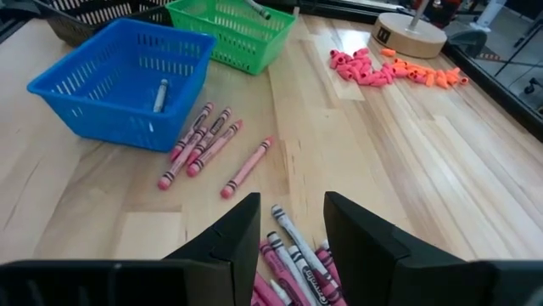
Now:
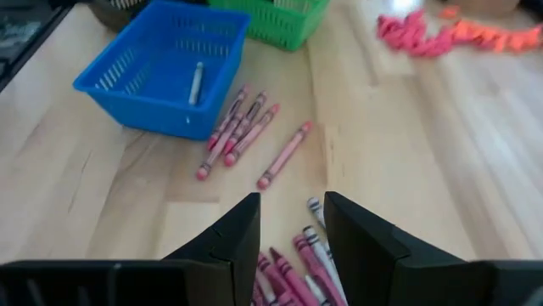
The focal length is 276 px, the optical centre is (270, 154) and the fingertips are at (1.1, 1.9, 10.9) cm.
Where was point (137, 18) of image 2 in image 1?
[101, 32]
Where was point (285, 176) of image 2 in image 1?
[249, 185]
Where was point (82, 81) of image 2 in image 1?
[37, 84]
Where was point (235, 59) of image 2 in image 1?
[200, 77]
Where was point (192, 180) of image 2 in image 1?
[153, 190]
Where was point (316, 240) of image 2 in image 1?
[280, 244]
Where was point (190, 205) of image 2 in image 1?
[151, 214]
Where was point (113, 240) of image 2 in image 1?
[60, 254]
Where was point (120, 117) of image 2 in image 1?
[76, 126]
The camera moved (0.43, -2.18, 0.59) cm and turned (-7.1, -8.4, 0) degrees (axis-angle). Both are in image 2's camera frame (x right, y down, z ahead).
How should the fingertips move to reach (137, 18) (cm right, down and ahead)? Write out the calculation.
Match in image 1: (101, 32)
Lens distortion: small
Without the rotation = (101, 32) rotated by (7.1, 8.4, 0) degrees = (144, 0)
Parallax in y = 0 - 18 = -18 px
Pixels from centre = 0 - 154 = -154 px
Depth = (focal length * move down - pixels from centre * move ahead) / parallax = (276 * (-2.18) - (-154) * 0.59) / (-18) = (-601.68 - (-90.86)) / (-18) = -510.82 / (-18) = 28.4 cm
Right of the camera: about -13.9 cm
Down from the camera: about -14.2 cm
From the fingertips = (right, down, depth) - fingertips = (-13.9, -14.2, 28.4) - (1.1, 1.9, 10.9) = (-15.0, -16.1, 17.5) cm
Would the fingertips close on that exact spot? no
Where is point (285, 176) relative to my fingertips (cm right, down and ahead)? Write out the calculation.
Match in image 1: (249, 185)
Lens distortion: small
Without the rotation = (249, 185) rotated by (7.1, 8.4, 0) degrees = (290, 151)
Parallax in y = 151 - 176 = -25 px
Pixels from centre = 151 - 154 = -3 px
Depth = (focal length * move down - pixels from centre * move ahead) / parallax = (276 * (-2.18) - (-3) * 0.59) / (-25) = (-601.68 - (-1.77)) / (-25) = -599.91 / (-25) = 24.0 cm
Right of the camera = (x - centre x) * depth / focal length = (285 - 270) * 24.0 / 276 = 1.3 cm
Down from the camera = (y - centre y) * depth / focal length = (176 - 154) * 24.0 / 276 = 1.9 cm
From the fingertips = (right, down, depth) - fingertips = (1.3, 1.9, 24.0) - (1.1, 1.9, 10.9) = (0.2, 0.0, 13.1) cm
Would the fingertips close on that exact spot? no
